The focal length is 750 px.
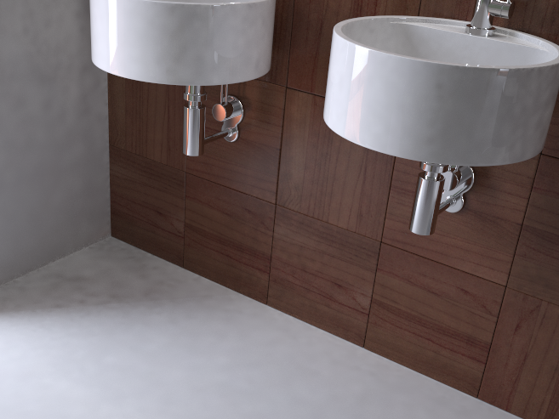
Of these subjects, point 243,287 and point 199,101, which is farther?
point 243,287

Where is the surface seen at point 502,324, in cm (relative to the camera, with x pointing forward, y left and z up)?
(174, -51, -26)

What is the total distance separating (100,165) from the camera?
232 cm

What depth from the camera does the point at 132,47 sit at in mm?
1575

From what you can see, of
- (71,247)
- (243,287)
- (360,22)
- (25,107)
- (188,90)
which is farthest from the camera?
(71,247)

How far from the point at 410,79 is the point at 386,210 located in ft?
2.06

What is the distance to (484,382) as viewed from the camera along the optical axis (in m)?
1.81

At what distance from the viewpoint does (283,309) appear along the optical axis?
212 centimetres

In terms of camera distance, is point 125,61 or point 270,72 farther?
point 270,72

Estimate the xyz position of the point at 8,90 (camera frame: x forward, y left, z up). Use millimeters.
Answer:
(1958, 704, 310)

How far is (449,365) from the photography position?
73.0 inches

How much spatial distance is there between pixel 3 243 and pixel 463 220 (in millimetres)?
1245

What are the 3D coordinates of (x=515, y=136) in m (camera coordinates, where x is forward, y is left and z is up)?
(1.29, -0.39, 0.12)

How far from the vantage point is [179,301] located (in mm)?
2129

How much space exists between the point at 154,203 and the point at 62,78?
453mm

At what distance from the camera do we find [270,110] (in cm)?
193

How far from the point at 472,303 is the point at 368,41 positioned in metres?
0.66

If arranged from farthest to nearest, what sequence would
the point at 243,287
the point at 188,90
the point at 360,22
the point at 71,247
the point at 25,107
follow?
the point at 71,247
the point at 243,287
the point at 25,107
the point at 188,90
the point at 360,22

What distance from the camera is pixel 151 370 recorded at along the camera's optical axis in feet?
6.00

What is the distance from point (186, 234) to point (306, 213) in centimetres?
45

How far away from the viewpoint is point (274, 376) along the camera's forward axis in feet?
6.07

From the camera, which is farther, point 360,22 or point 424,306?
point 424,306

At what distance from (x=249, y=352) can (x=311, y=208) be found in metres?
0.40
